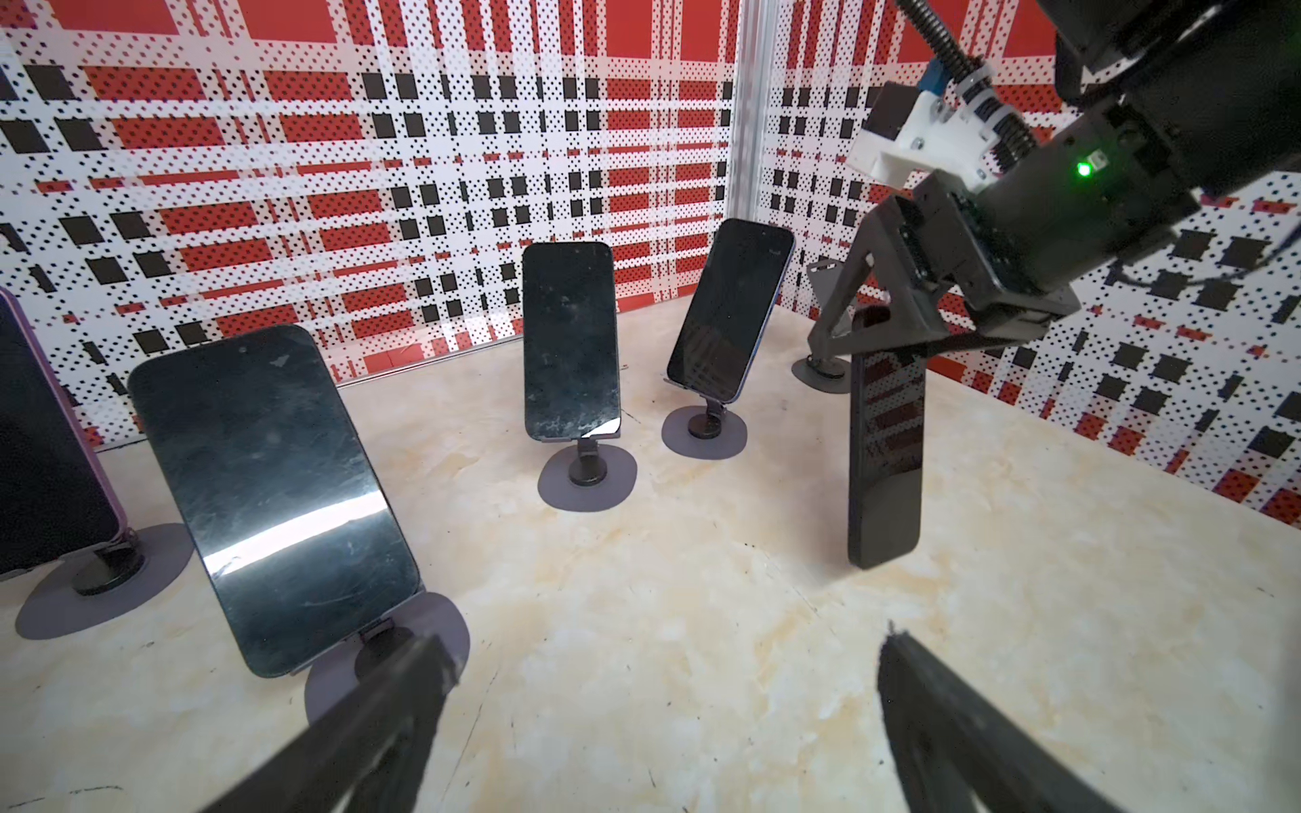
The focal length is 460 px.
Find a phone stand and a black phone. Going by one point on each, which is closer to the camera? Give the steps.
Phone stand: at (707, 433), depth ≈ 43.7 cm
Black phone: at (571, 326), depth ≈ 35.2 cm
Comparison: 35.2 < 43.7
Closer to the camera: black phone
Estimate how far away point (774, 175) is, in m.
0.732
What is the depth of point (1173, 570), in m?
0.320
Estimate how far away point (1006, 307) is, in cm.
22.0
